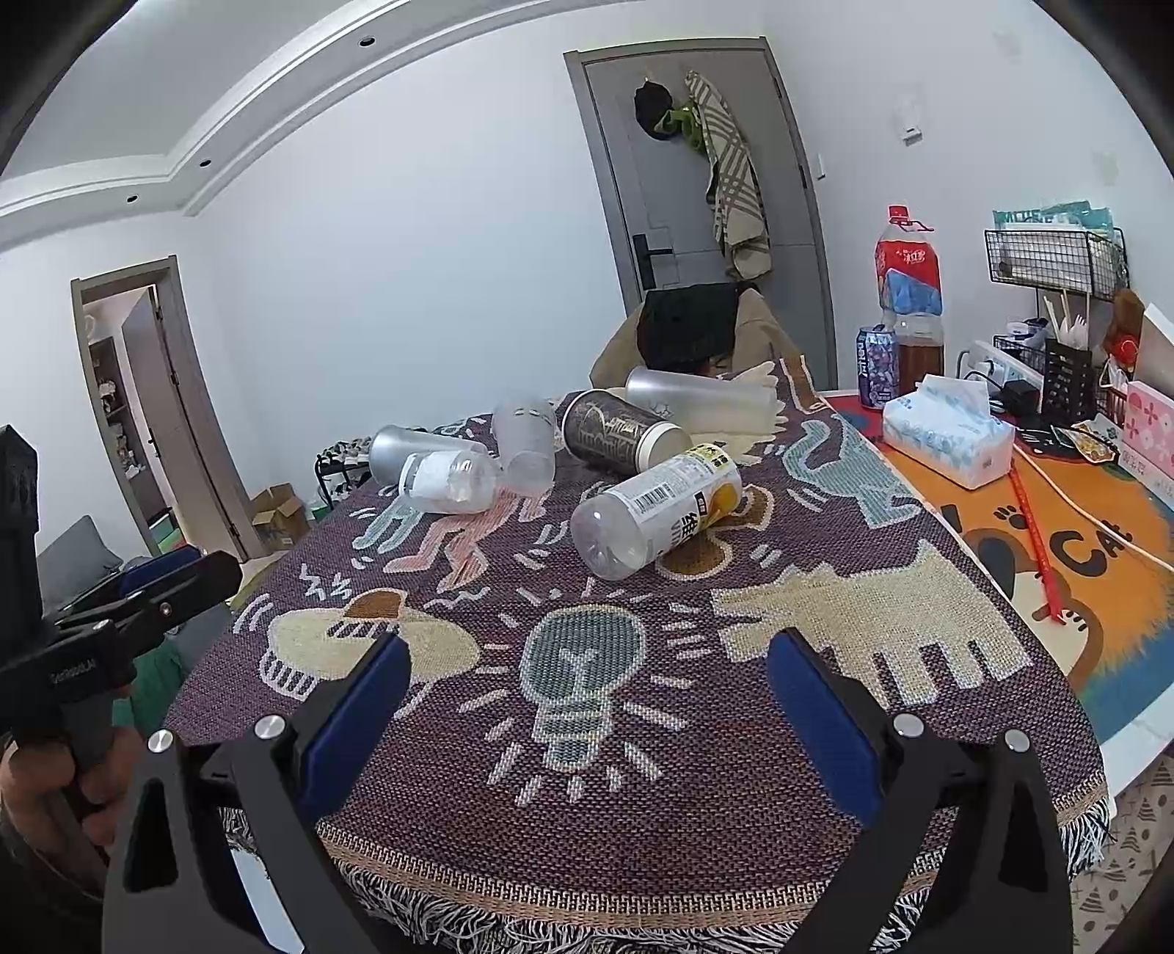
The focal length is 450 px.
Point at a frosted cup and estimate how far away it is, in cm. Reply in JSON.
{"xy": [703, 405], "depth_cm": 54.5}
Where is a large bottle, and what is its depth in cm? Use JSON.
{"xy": [629, 525], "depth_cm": 30.7}
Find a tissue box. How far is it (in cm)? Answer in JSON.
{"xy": [943, 425], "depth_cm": 33.8}
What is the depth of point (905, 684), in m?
0.182
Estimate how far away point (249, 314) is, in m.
1.846
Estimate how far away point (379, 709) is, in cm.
8.9
